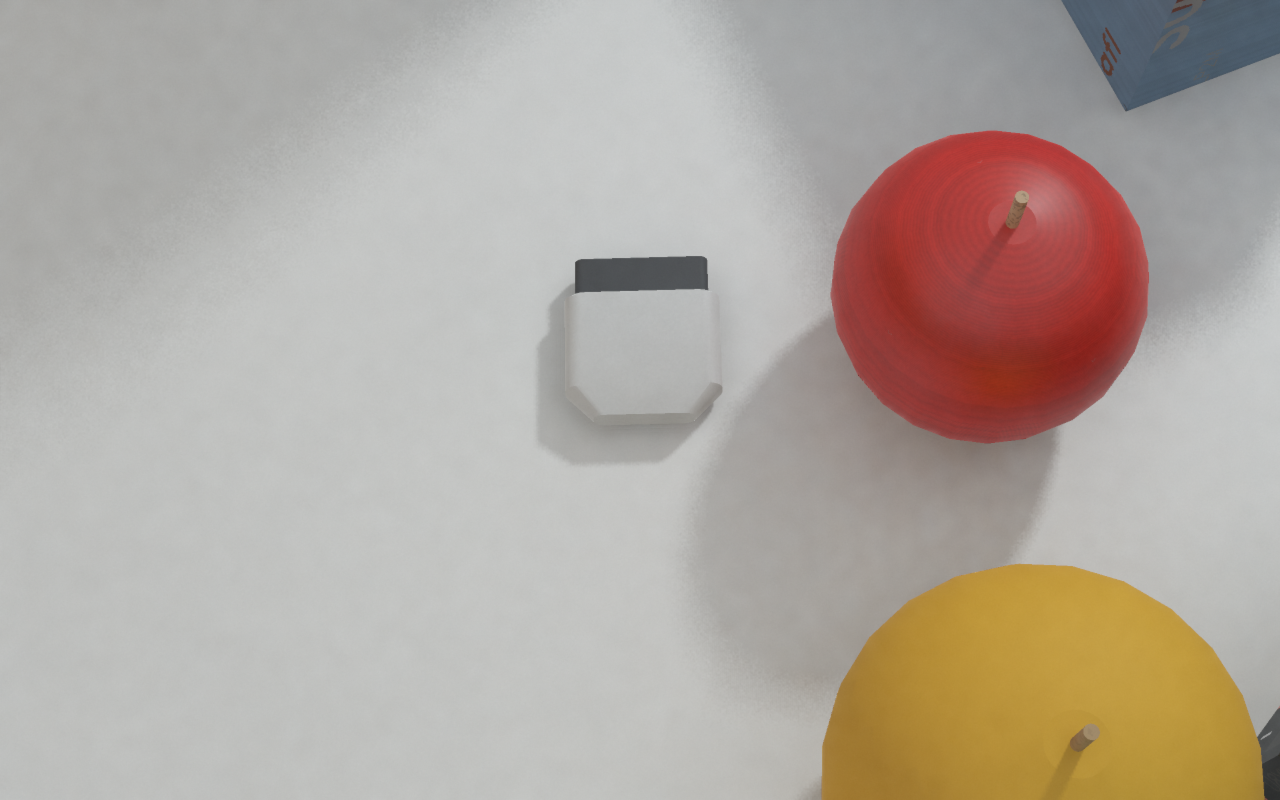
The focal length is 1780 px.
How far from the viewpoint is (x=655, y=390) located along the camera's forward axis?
0.368 metres

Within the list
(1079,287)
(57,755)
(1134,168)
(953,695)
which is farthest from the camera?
(1134,168)

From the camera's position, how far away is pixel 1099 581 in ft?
1.003

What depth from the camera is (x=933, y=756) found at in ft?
0.938

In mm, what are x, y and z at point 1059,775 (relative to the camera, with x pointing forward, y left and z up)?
(279, -66, -59)

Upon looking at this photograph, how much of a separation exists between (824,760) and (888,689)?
24 millimetres

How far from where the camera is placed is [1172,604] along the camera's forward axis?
0.359 meters

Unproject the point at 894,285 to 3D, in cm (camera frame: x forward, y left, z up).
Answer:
(33.3, -4.7, 2.1)

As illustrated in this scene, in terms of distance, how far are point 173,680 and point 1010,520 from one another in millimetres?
173

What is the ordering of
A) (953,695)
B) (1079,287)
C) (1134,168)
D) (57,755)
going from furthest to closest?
(1134,168) → (57,755) → (1079,287) → (953,695)

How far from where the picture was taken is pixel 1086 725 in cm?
27.2

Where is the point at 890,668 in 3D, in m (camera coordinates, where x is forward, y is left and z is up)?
(0.300, -0.042, -0.045)

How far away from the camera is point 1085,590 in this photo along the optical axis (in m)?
0.300

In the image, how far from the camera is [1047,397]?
33.3 cm

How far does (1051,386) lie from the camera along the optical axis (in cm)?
33.2

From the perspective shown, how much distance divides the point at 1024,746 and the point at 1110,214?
0.351ft

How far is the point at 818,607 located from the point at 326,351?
0.388ft

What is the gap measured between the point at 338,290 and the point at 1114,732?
19.2 cm

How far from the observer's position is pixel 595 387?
36.8 cm

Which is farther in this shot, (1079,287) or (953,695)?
(1079,287)

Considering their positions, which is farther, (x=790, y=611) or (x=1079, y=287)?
(x=790, y=611)

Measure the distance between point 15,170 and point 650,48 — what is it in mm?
146

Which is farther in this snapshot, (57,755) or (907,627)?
(57,755)
